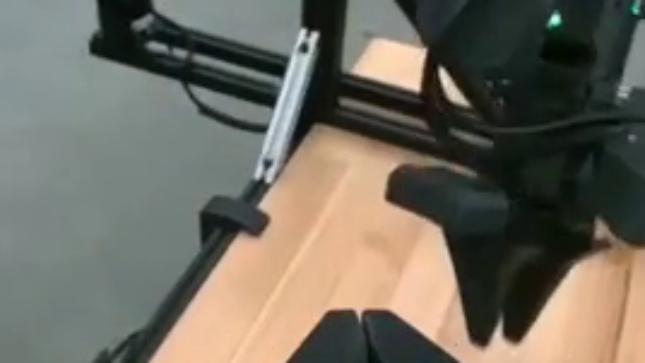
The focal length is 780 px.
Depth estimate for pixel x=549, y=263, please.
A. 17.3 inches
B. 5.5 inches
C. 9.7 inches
A. 17.3 inches
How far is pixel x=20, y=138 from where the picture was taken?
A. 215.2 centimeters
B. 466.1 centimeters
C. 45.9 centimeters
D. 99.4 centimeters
A. 215.2 centimeters
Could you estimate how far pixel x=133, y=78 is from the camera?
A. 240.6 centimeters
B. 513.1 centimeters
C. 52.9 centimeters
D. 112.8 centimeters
A. 240.6 centimeters
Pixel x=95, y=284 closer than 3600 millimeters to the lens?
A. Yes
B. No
A. Yes
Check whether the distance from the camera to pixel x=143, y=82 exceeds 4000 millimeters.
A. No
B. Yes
A. No
